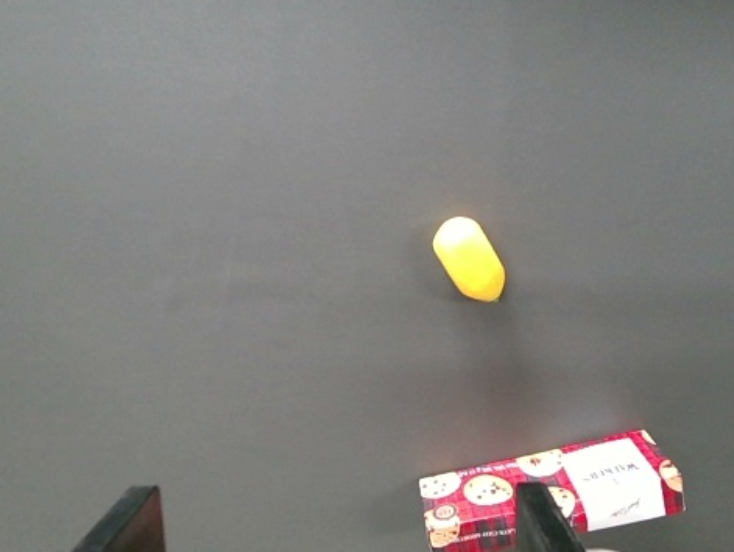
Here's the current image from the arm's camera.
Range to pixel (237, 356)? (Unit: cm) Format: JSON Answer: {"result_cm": 60.3}
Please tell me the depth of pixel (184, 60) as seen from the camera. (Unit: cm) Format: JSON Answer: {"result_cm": 54.7}
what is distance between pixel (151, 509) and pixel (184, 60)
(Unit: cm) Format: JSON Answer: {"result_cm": 49.3}
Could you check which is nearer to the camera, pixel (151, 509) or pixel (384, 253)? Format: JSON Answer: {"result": "pixel (151, 509)"}
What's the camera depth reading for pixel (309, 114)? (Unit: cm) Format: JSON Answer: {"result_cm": 55.4}
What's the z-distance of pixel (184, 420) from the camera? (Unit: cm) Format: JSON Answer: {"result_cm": 61.7}
